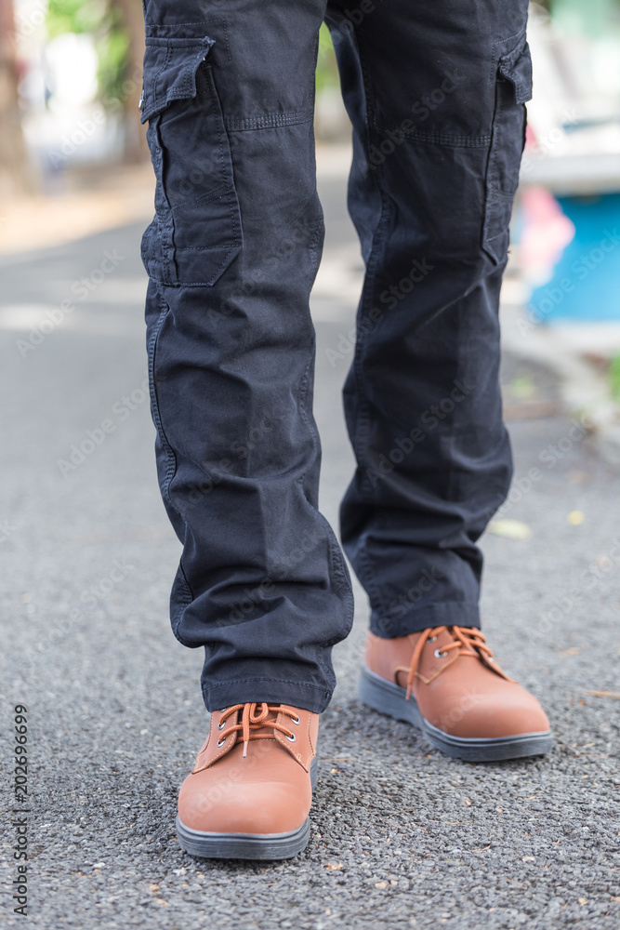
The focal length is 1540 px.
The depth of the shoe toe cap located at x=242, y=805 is 1.25 metres.
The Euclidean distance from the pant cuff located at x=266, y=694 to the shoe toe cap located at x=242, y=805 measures 0.10 metres.
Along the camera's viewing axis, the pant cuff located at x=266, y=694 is 1.30 metres out.
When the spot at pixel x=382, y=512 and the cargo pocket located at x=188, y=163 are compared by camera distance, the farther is the spot at pixel x=382, y=512.
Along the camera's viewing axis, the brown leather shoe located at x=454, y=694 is 1.45 metres out.
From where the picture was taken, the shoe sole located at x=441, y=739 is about 1.45 metres away.
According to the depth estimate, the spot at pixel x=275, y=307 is 1.30 metres from the camera.
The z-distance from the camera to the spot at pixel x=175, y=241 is 1.28 metres.
